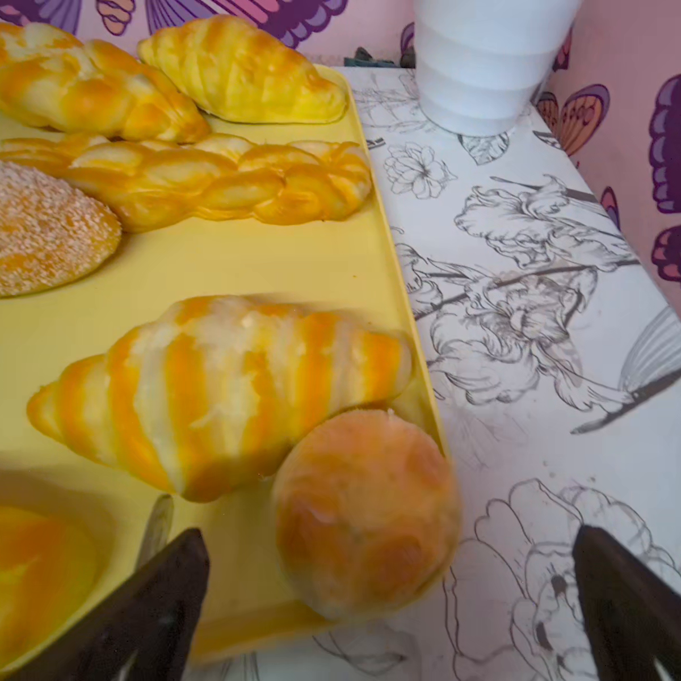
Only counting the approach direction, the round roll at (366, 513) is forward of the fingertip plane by 0.025 m.
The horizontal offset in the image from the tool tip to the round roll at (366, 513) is 0.010 m to the left.
